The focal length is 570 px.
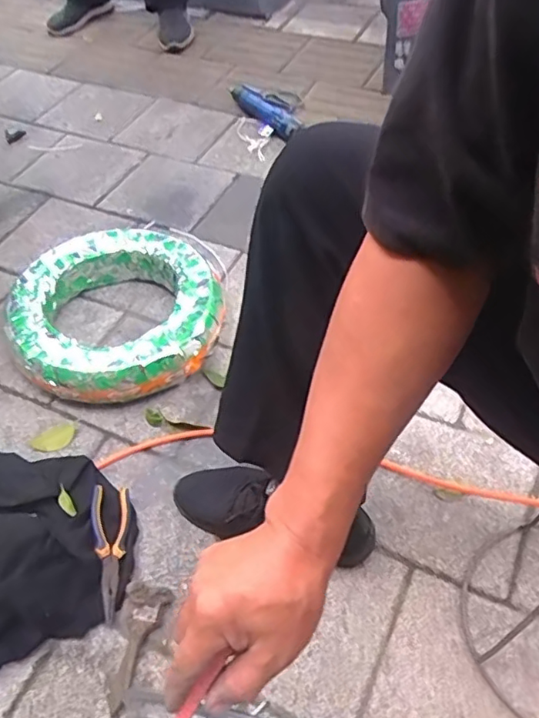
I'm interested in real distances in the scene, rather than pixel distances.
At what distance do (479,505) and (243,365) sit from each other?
42.4 cm

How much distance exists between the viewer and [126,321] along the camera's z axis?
1.067 meters

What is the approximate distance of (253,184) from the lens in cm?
135.1

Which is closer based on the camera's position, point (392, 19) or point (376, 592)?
point (376, 592)

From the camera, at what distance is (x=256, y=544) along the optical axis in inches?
16.15

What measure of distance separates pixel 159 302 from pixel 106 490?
42.0cm

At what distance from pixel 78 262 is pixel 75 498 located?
1.528 feet

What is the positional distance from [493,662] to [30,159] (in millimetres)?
1401

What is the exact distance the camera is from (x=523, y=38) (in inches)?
10.49

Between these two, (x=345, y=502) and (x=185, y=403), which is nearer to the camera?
(x=345, y=502)

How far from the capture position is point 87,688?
65.5cm

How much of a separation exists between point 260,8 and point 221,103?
598mm

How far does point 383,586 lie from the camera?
755mm

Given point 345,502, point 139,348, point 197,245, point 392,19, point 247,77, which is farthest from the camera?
point 247,77

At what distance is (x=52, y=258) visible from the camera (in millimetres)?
1042

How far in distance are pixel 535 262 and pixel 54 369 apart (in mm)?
724

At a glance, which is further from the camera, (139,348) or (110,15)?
(110,15)

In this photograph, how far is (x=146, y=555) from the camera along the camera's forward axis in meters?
0.770

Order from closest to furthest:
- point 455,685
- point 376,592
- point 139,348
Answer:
point 455,685
point 376,592
point 139,348

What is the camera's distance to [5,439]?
87.9cm

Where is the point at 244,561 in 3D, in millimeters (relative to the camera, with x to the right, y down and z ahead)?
(-18, 145, 397)

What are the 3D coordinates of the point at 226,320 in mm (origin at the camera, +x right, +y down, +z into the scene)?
(-82, -67, 1073)

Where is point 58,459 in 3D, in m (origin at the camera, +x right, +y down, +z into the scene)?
(-0.326, 0.156, 0.851)
